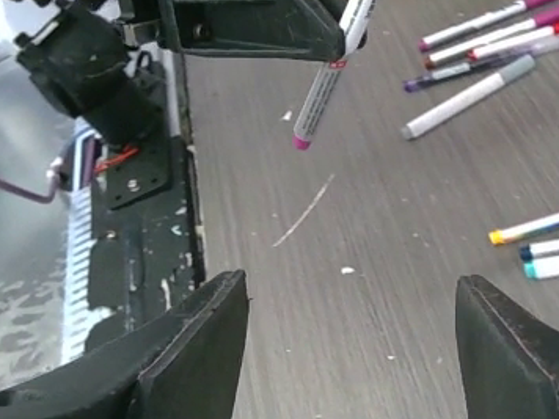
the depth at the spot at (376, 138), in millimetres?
521

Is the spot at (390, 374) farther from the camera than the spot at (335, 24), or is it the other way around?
spot at (390, 374)

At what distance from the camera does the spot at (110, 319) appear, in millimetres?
535

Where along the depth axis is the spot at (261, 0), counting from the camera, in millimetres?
256

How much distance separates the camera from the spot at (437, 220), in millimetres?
447

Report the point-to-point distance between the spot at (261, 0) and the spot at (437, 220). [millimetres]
246

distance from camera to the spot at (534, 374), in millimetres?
81

